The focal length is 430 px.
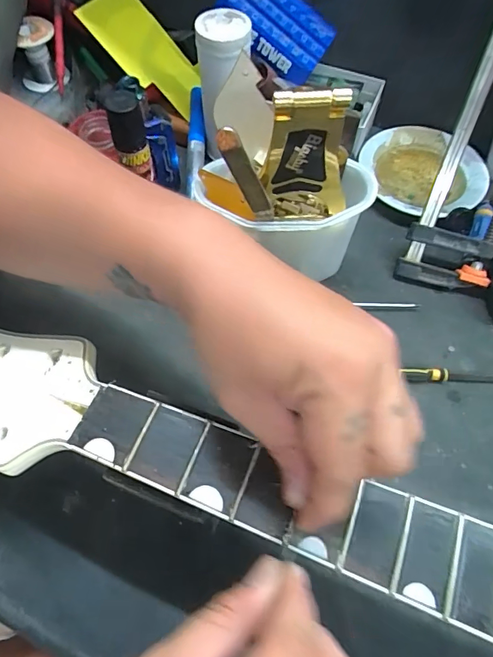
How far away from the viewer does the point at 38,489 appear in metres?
0.33

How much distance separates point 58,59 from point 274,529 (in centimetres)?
53.4

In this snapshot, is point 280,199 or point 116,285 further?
point 280,199

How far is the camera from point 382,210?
1.486 feet

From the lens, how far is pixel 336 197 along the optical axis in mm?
343

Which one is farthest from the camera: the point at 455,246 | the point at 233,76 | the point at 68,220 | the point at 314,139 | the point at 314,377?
the point at 455,246

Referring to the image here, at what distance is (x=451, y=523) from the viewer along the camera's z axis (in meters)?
0.22

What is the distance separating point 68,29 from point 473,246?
0.49 metres

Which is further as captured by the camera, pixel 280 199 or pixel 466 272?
pixel 466 272

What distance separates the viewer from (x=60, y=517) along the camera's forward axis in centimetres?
31.7

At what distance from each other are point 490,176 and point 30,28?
523 mm

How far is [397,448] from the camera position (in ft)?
0.60

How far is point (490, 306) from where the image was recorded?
1.329 feet

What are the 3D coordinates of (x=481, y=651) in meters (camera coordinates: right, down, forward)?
(0.157, 0.216, 0.286)

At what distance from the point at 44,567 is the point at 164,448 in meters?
0.15

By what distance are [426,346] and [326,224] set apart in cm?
15.2

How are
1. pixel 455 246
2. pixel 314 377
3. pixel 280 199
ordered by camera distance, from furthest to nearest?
pixel 455 246
pixel 280 199
pixel 314 377

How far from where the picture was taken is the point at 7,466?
0.25 meters

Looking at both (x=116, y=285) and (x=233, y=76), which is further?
(x=233, y=76)

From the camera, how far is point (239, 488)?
9.03 inches

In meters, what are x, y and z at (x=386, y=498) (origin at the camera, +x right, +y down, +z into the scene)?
(0.073, 0.089, 0.226)

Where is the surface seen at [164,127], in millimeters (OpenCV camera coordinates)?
(-78, -191, 414)

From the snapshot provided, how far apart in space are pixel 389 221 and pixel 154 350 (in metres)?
0.27
